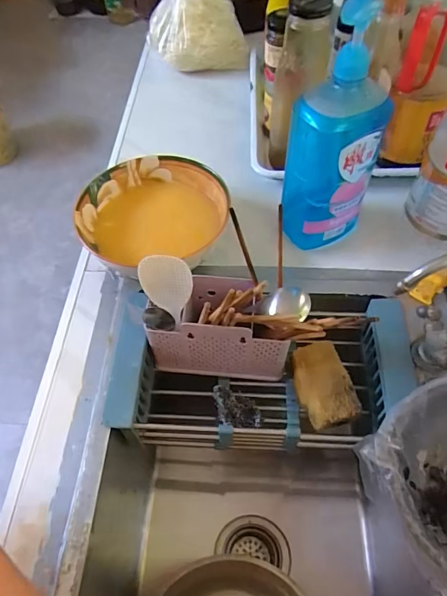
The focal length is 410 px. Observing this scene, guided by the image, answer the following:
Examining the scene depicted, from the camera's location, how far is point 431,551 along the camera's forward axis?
1.142ft

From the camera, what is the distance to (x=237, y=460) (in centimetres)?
76.1

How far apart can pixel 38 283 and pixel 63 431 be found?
1.196 m

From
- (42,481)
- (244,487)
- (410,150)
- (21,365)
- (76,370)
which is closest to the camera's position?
(42,481)

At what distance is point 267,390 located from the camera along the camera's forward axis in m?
0.575

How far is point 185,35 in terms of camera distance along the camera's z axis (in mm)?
862

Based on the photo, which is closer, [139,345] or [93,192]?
[139,345]

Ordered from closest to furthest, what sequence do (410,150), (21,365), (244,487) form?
(410,150)
(244,487)
(21,365)

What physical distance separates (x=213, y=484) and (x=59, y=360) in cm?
39.5

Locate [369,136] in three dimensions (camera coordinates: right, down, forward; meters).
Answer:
(0.166, -0.182, 0.489)

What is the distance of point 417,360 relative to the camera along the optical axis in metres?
0.507

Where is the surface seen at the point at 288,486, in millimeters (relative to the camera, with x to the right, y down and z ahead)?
(120, 347, 737)

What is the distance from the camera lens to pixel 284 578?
49.5cm

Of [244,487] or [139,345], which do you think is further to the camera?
[244,487]

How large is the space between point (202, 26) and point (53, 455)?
81.9 centimetres

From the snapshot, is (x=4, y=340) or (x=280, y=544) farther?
(x=4, y=340)

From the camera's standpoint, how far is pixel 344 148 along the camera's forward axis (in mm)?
488

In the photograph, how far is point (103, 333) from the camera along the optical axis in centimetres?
55.0

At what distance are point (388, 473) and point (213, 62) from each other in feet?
2.769

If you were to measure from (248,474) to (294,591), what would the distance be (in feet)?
0.875

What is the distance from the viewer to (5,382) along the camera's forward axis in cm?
132.0

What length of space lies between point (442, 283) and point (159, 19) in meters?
0.747

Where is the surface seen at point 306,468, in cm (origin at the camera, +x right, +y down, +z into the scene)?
(15.1, 31.4, 74.0)
